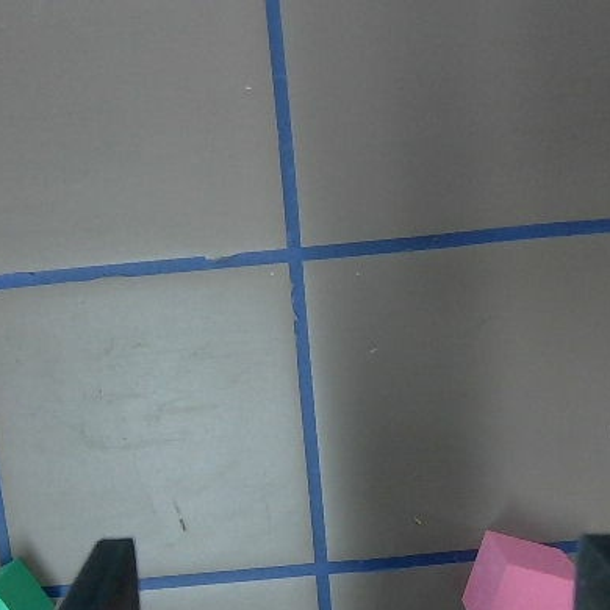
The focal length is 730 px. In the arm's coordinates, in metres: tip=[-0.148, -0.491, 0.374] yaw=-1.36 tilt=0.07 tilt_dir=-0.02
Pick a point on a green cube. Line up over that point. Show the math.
Green cube: pixel (7, 598)
Spot straight below the gripper: (324, 352)
Error right in the image ≈ -0.229 m
Error up in the image ≈ -0.166 m
Image right, in the arm's axes = (cos(yaw), sin(yaw)) = (cos(-1.36), sin(-1.36)) = (0.209, -0.978)
Image up, in the arm's axes = (-sin(yaw), cos(yaw)) = (0.978, 0.209)
Move = error right × image right + error up × image up = -0.229 × (0.209, -0.978) + (-0.166) × (0.978, 0.209) = (-0.210, 0.189) m
Target = tip + move = (-0.148, -0.491) + (-0.210, 0.189) = (-0.358, -0.302) m
Distance to move = √((-0.210)² + 0.189²) = 0.283 m
Lined up before the move (within 0.02 m)? 0.283 ≥ 0.02, so no
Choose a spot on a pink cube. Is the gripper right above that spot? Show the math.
Pink cube: pixel (521, 585)
Spot straight below the gripper: (324, 352)
Error right in the image ≈ 0.128 m
Error up in the image ≈ -0.152 m
Image right, in the arm's axes = (cos(yaw), sin(yaw)) = (cos(-1.36), sin(-1.36)) = (0.209, -0.978)
Image up, in the arm's axes = (-sin(yaw), cos(yaw)) = (0.978, 0.209)
Move = error right × image right + error up × image up = 0.128 × (0.209, -0.978) + (-0.152) × (0.978, 0.209) = (-0.122, -0.157) m
Target = tip + move = (-0.148, -0.491) + (-0.122, -0.157) = (-0.270, -0.648) m
Distance to move = √((-0.122)² + (-0.157)²) = 0.199 m
Lined up (within 0.02 m)? 0.199 ≥ 0.02, so no
